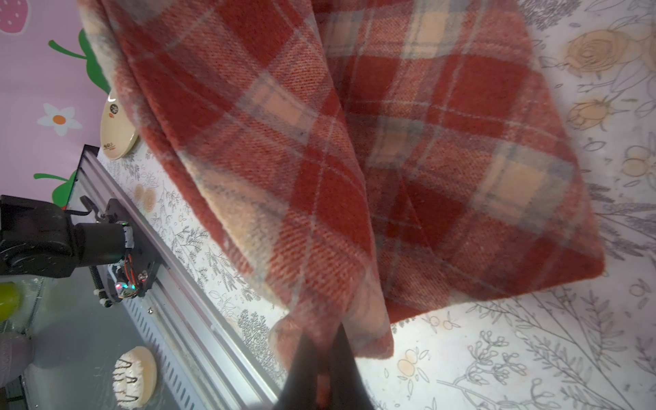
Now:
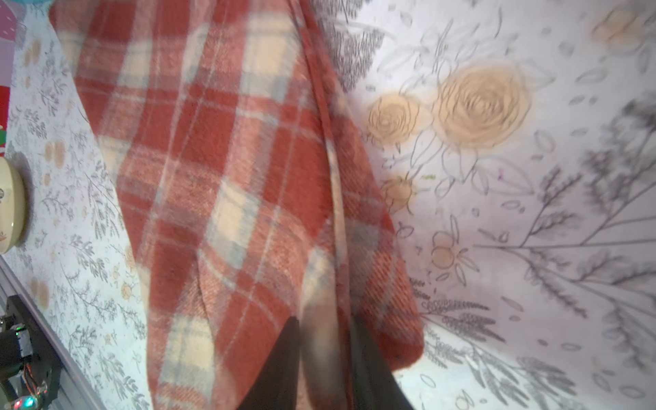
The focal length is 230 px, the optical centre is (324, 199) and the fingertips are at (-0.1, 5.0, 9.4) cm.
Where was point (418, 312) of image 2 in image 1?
[597, 214]
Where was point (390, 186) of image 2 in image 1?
[584, 108]
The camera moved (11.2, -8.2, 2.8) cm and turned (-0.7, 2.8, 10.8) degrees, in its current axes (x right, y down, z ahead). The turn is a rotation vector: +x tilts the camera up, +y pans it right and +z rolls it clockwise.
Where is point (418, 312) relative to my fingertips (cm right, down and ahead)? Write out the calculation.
Match in image 1: (597, 214)
Lens distortion: small
Corrected for the turn = (597, 214) rotated by (0.7, -2.8, -10.8) degrees = (569, 163)
Parallax in x = 569 − 418 = 151 px
Pixels from centre = 569 − 324 = 245 px
Depth = (focal length × move right − pixels from centre × move ahead) / parallax = (230 × 11.2 − 245 × 2.8) / 151 = (2576 − 686) / 151 = 1890 / 151 = 12.5 cm
Right of the camera ≈ 5.1 cm
Down from the camera ≈ 5.7 cm
From the fingertips = (right, down, depth) − fingertips = (5.1, 5.7, 12.5) − (-0.1, 5.0, 9.4) = (5.2, 0.7, 3.1) cm
Between the fingers? no
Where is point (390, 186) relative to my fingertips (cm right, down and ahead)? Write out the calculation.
Match in image 1: (584, 108)
Lens distortion: small
Corrected for the turn = (584, 108) rotated by (0.7, -2.8, -10.8) degrees = (541, 65)
Parallax in x = 541 − 390 = 151 px
Pixels from centre = 541 − 324 = 217 px
Depth = (focal length × move right − pixels from centre × move ahead) / parallax = (230 × 11.2 − 217 × 2.8) / 151 = (2576 − 607.6) / 151 = 1968.4 / 151 = 13.0 cm
Right of the camera = (x − centre x) × depth / focal length = (390 − 324) × 13.0 / 230 = 3.7 cm
Down from the camera = (y − centre y) × depth / focal length = (186 − 199) × 13.0 / 230 = -0.7 cm
From the fingertips = (right, down, depth) − fingertips = (3.7, -0.7, 13.0) − (-0.1, 5.0, 9.4) = (3.8, -5.7, 3.6) cm
Between the fingers? no
